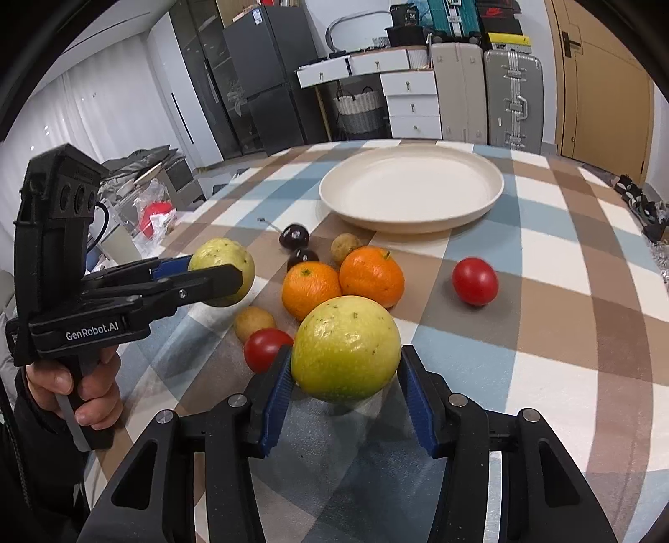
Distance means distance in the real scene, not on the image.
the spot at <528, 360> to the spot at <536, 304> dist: 4.9 cm
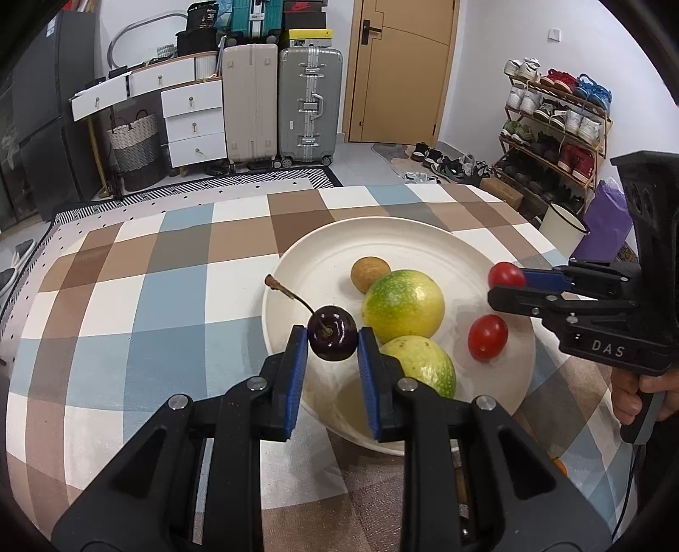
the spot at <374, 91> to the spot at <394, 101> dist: 23.0 cm
